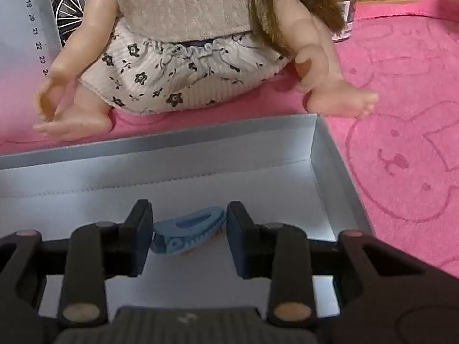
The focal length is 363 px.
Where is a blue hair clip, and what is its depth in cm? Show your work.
Location: (188, 231)
Opposite edges: (183, 215), (192, 248)
Size in the image = sqrt((192 - 183)^2 + (248 - 215)^2) = 34 px
Real size: about 1.6 cm
Depth = focal length * real size / size in the image = 363 * 1.6 / 34 = 17.1 cm
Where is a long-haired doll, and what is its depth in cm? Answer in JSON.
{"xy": [187, 6], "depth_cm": 21.7}
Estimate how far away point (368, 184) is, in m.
0.18
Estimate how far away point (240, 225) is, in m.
0.10
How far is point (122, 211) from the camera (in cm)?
18.5
